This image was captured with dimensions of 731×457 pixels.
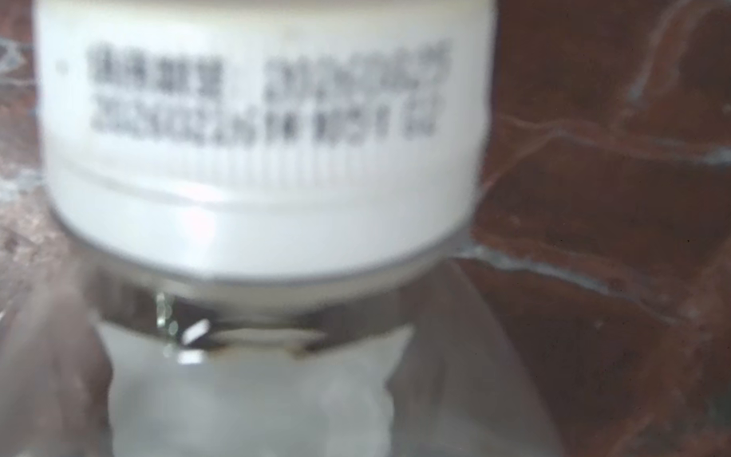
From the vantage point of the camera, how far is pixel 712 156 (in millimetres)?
100

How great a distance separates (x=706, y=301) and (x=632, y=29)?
0.052 m

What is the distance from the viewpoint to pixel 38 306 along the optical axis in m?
0.083

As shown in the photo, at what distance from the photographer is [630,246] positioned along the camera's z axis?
0.105 meters

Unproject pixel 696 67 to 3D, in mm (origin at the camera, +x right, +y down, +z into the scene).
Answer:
(48, -23, 91)

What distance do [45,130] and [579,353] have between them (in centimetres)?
10.0

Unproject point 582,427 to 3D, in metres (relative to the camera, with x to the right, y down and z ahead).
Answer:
(0.040, 0.036, 0.124)

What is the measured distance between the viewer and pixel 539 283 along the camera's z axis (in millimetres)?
104

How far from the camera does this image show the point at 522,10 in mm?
80

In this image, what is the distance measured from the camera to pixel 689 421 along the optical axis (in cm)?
12.9

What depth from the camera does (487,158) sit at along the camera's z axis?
0.296 ft

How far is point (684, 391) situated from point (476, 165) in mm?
67

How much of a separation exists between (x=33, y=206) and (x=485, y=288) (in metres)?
0.077

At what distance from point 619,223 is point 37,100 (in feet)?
0.311

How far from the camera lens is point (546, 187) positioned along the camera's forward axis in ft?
0.312

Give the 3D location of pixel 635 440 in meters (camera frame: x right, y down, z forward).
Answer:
(0.051, 0.038, 0.129)

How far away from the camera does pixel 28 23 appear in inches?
2.49
